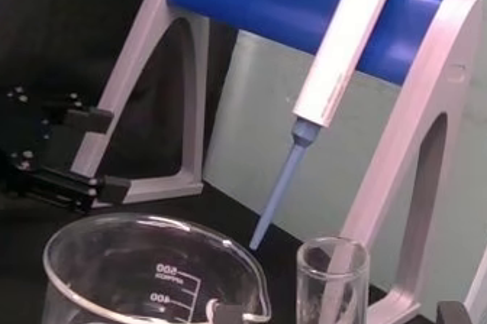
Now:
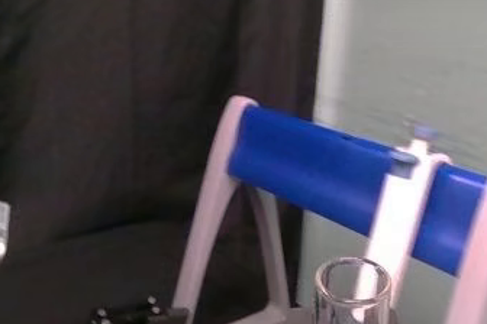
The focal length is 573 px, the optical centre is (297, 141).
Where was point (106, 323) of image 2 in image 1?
[23, 98]
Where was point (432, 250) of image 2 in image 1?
[379, 63]
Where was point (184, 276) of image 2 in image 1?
[101, 108]
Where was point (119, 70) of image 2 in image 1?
out of view
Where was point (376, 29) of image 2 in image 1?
out of view
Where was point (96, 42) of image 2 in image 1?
out of view
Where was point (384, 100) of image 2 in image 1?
hidden
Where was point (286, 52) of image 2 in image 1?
out of view
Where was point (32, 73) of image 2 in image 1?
out of view
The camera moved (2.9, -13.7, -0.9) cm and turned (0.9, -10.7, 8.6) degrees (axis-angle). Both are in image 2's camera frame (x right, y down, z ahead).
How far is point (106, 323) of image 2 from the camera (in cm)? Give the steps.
In image 1: (23, 98)
Lens distortion: small
Without the rotation = (23, 98) rotated by (-0.9, 10.7, -8.6) degrees = (142, 141)
Shift in y = 141 - 323 = -182 px
Pixels from centre = 141 - 141 = 0 px
Depth = (focal length * move down - pixels from centre * move ahead) / shift = (573 * (-13.7) - 0 * (-0.9)) / (-182) = (-7850.1 - 0) / (-182) = -7850.1 / (-182) = 43.1 cm
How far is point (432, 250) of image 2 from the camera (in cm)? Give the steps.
In image 1: (379, 63)
Lens distortion: small
Without the rotation = (379, 63) rotated by (-0.9, 10.7, -8.6) degrees = (479, 49)
Shift in y = 49 - 250 = -201 px
Pixels from centre = 49 - 141 = -92 px
Depth = (focal length * move down - pixels from centre * move ahead) / shift = (573 * (-13.7) - (-92) * (-0.9)) / (-201) = (-7850.1 - 82.8) / (-201) = -7932.9 / (-201) = 39.5 cm
